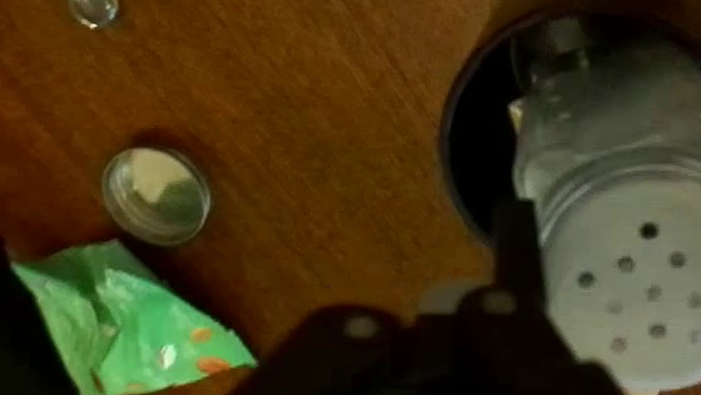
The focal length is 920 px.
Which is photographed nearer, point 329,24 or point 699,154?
point 699,154

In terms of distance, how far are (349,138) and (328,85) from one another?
0.022 m

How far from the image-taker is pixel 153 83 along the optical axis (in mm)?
370

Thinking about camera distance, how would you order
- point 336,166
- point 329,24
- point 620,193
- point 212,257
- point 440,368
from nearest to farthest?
point 440,368
point 620,193
point 329,24
point 336,166
point 212,257

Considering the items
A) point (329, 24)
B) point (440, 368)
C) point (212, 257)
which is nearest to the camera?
point (440, 368)

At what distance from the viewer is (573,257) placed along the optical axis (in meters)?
0.153

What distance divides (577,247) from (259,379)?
6.5cm

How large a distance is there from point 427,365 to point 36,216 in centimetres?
33.0

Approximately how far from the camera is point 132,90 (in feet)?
1.229

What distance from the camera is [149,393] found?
44.8 centimetres

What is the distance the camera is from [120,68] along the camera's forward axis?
371 mm

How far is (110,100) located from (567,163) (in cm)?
25.2

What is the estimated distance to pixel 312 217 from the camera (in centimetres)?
37.8

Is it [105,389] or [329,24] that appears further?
[105,389]

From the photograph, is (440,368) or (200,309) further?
(200,309)

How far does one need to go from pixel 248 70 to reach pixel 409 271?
0.102 metres

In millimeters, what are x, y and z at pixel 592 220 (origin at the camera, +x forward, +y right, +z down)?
(151, 41, 4)

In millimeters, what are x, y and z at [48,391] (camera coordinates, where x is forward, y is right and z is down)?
(437, -133, 86)

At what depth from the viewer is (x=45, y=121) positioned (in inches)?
15.47

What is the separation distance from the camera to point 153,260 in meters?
0.411

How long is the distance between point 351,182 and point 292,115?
35 millimetres

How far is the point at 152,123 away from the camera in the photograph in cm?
37.9

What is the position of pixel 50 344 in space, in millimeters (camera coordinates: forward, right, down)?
(442, -133, 66)
